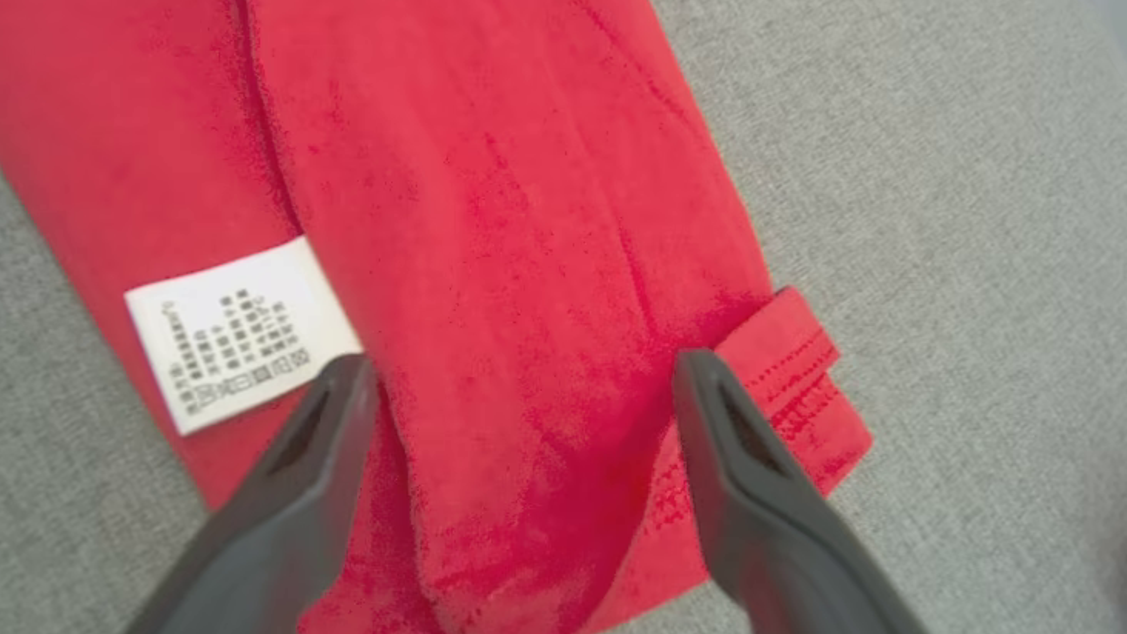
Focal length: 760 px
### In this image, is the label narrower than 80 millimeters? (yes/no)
Yes

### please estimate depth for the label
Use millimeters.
The estimated depth of the label from the camera is 126 millimeters.

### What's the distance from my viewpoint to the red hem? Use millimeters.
The z-distance from the camera to the red hem is 137 millimeters.

